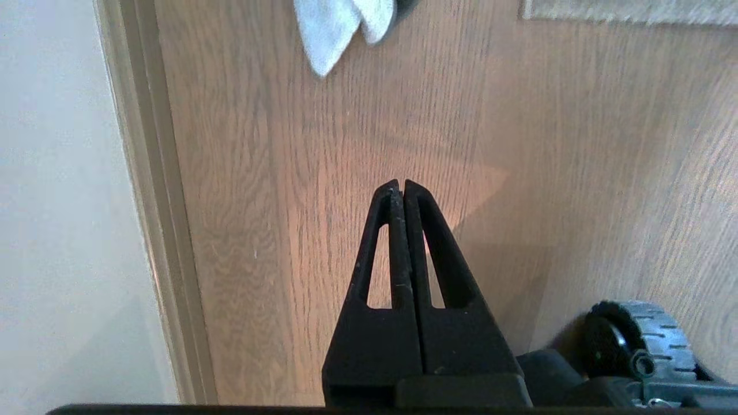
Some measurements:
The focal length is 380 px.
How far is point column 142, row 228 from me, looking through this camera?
The depth is 42.7 cm.
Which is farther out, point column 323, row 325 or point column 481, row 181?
Probably point column 323, row 325.
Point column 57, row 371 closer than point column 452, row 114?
yes
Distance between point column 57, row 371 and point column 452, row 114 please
That's roughly 46.8 cm.
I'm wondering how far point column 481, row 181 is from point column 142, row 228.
40.8 cm or so.
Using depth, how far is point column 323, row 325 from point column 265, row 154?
Roughly 26.9 cm.
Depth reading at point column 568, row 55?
41.8 cm, roughly.
